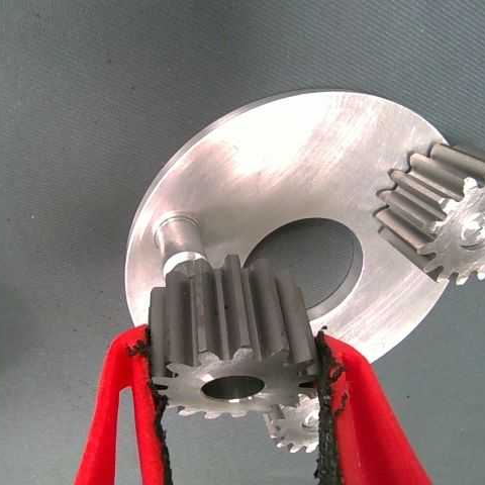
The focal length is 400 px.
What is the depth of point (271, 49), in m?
0.12
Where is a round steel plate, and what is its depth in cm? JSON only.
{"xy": [290, 157], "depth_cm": 13.0}
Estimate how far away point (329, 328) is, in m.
0.17
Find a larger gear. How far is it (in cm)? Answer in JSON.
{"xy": [234, 351], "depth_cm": 7.9}
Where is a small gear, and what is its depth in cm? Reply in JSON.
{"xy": [443, 217], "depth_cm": 12.0}
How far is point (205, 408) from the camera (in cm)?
9.9
